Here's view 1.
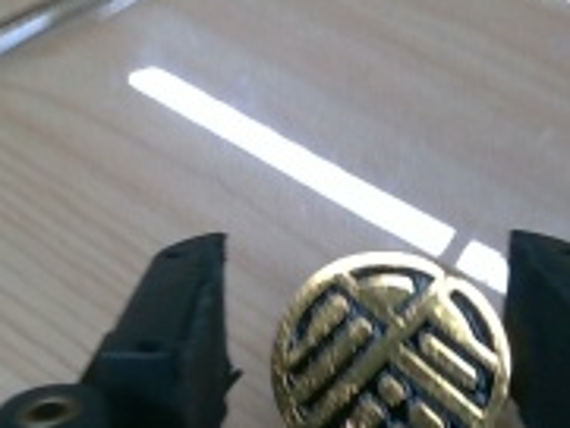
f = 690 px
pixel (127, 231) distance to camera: 143 millimeters.
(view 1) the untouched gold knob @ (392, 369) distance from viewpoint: 96 millimeters.
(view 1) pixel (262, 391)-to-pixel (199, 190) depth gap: 21 millimeters.
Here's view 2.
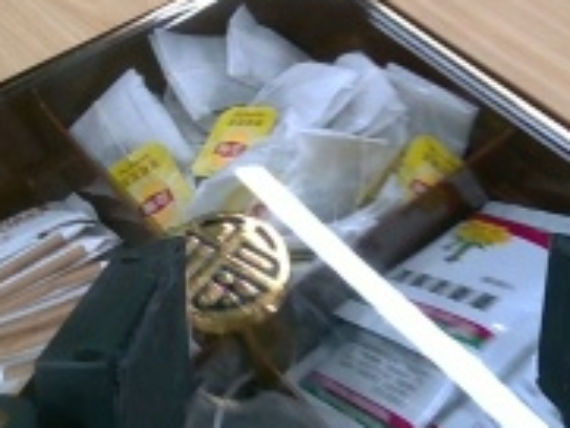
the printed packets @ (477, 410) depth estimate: 177 millimeters.
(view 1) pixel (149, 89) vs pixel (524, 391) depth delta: 71 millimeters.
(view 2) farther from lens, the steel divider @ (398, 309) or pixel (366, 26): Pixel (366, 26).
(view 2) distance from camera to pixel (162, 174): 247 millimeters.
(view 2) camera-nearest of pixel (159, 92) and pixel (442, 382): Pixel (442, 382).
